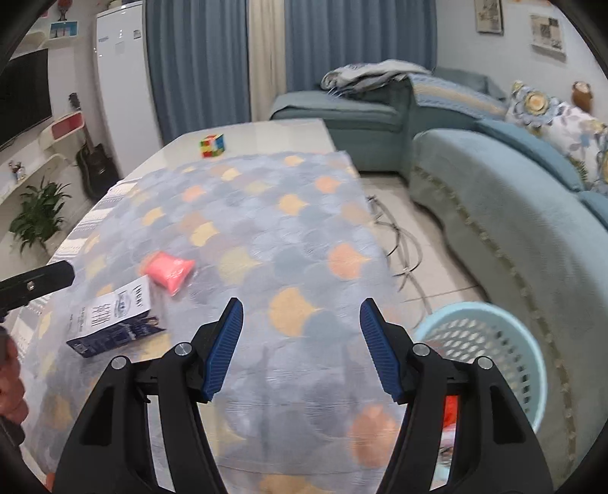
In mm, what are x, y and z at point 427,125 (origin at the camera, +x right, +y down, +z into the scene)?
(601, -594, 916)

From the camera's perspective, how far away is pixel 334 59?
1.607m

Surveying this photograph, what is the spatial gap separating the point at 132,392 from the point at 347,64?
238.7cm

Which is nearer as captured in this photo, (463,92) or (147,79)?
(463,92)

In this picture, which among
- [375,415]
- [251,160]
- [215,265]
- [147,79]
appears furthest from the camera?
[147,79]

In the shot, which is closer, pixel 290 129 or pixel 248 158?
pixel 248 158

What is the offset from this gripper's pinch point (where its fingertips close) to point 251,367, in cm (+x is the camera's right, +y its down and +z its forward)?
(-4.7, 6.9, 5.3)

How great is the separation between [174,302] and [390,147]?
130.0 cm

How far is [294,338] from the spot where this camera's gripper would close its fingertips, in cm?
9.0

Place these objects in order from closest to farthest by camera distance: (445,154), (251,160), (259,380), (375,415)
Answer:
(375,415) < (259,380) < (251,160) < (445,154)

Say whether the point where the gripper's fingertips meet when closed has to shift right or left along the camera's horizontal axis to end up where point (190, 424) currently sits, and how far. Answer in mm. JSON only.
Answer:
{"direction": "left", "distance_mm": 31}

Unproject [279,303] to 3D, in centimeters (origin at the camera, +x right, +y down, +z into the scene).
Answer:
(-2.6, 5.8, 23.7)

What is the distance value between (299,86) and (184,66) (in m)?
1.131

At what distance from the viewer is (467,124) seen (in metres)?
0.856

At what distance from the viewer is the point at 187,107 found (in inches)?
69.03

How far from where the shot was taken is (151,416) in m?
0.133

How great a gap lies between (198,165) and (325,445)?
2.032 ft

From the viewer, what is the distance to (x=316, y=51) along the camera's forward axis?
5.118ft

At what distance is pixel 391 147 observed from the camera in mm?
1177

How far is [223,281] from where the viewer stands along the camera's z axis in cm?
26.0

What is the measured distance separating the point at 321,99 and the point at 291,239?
4.207 ft

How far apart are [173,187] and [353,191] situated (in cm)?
38.1

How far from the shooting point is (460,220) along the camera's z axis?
731mm

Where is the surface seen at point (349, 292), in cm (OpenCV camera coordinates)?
(4.8, 4.9, 24.2)

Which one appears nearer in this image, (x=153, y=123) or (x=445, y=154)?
(x=445, y=154)

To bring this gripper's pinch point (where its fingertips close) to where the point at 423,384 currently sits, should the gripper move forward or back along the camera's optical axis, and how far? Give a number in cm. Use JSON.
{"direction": "back", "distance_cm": 7.4}

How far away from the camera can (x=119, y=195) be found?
47.9 cm
